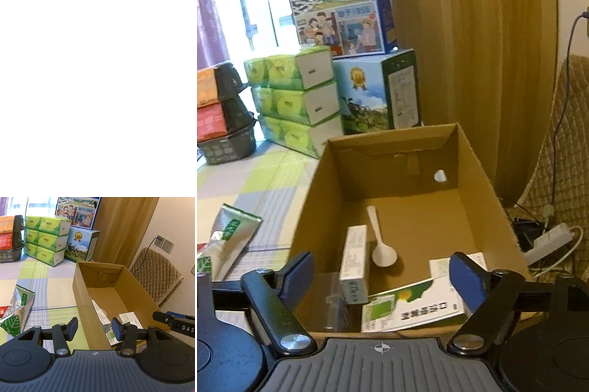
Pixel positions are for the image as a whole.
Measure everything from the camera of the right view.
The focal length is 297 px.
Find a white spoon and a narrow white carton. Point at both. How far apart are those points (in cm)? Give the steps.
White spoon: at (383, 248), depth: about 43.0 cm
Narrow white carton: at (354, 260), depth: about 34.7 cm
Offset across the image: about 3.4 cm
Depth offset = 43.0 - 34.7 = 8.3 cm
Total distance = sqrt(offset across the image^2 + depth offset^2) = sqrt(3.4^2 + 8.3^2) = 9.0 cm
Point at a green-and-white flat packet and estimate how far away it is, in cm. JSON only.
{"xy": [414, 308], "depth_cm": 29.7}
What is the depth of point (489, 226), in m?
0.332
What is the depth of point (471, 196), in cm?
41.4
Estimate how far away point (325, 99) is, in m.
0.641
